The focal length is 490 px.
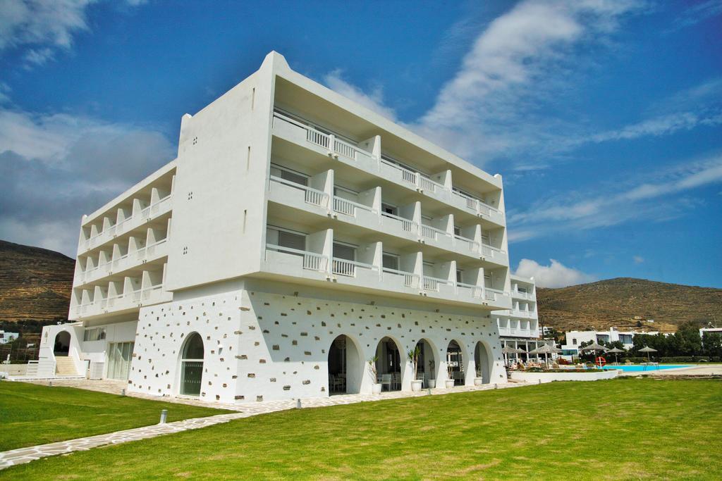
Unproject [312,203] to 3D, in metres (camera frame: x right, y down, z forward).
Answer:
(-1.99, -1.54, 20.03)

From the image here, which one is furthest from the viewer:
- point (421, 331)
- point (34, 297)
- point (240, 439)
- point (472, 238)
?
point (34, 297)

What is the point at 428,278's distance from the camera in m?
24.9

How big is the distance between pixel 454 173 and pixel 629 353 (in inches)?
1562

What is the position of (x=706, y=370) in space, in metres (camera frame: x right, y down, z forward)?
(24.07, 9.05, 33.94)

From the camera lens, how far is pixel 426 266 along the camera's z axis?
27953 millimetres

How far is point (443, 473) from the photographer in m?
7.04

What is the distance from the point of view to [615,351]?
47.8 meters

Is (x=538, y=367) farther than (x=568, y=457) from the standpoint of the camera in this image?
Yes

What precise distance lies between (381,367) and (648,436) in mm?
19271

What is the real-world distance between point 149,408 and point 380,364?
1508 centimetres

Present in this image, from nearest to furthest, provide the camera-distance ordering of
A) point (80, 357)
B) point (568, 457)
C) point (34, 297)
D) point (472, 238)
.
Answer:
point (568, 457), point (472, 238), point (80, 357), point (34, 297)

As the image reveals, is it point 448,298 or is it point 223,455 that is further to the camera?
point 448,298

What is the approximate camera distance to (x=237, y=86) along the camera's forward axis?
69.0ft

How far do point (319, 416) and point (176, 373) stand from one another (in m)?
9.81

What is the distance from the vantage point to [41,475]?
720cm

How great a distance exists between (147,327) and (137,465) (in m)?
17.7

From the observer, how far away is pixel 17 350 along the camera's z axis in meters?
48.4

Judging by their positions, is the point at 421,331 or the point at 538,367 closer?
the point at 421,331

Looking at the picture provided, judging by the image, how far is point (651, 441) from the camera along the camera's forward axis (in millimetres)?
9422

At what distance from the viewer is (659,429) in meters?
10.8

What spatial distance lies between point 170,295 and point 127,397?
5080 mm

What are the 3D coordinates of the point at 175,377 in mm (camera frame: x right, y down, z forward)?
(-7981, 5906, 20906)
